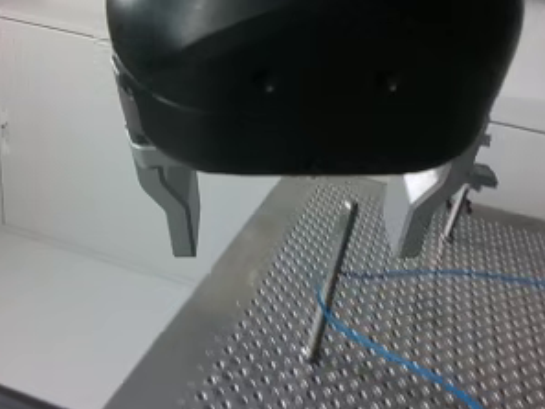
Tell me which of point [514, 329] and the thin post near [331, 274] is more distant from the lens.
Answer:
Point [514, 329]
